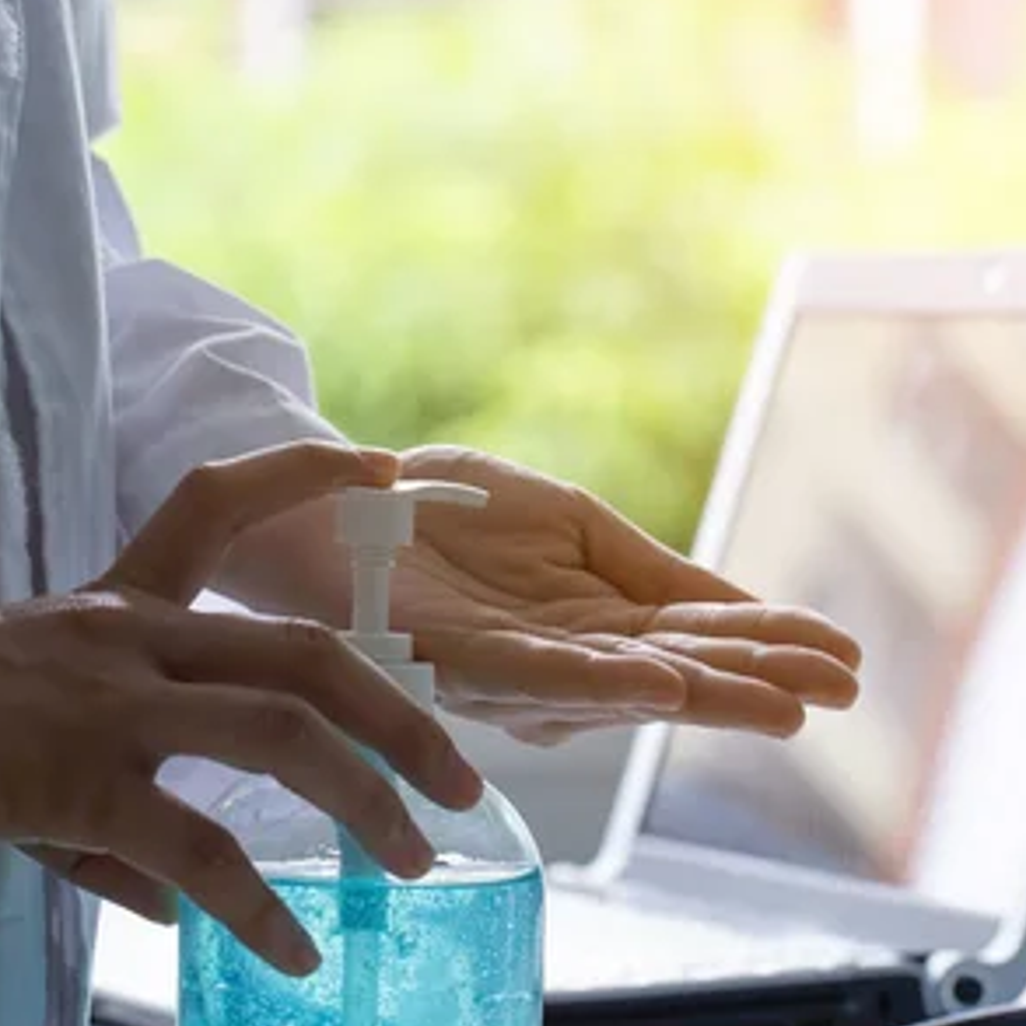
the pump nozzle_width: 36mm
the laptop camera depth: 1591mm
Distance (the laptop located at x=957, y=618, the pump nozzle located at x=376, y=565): 486mm
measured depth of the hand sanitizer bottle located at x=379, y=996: 1135mm
